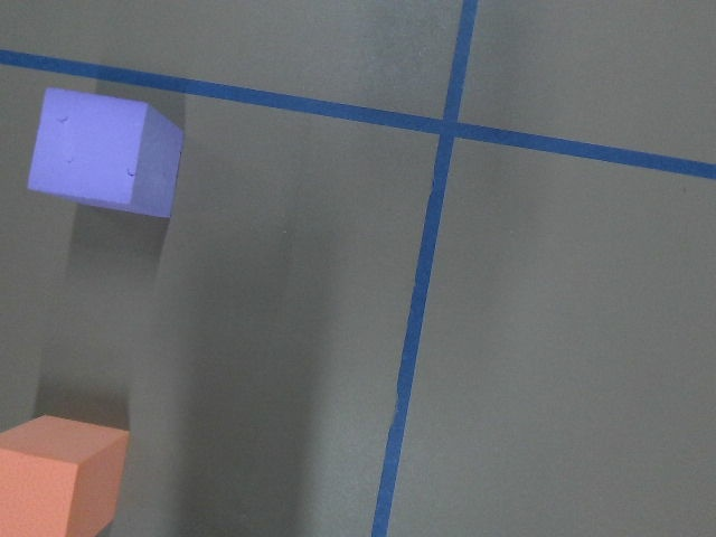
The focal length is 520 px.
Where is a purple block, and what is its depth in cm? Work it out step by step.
Position in the image: (107, 151)
Edges: (98, 205), (116, 99)
Span in the image = √((116 − 98)² + (205 − 99)²) = 108 px
Physical span ≈ 6.2 cm
Distance from the camera = focal length × physical span ÷ span in the image = 520 × 6.2 ÷ 108 = 29.9 cm
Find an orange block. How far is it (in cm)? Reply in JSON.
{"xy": [60, 464], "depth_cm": 28.7}
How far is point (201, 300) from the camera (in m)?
0.355
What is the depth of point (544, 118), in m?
0.356
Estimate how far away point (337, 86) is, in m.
0.357
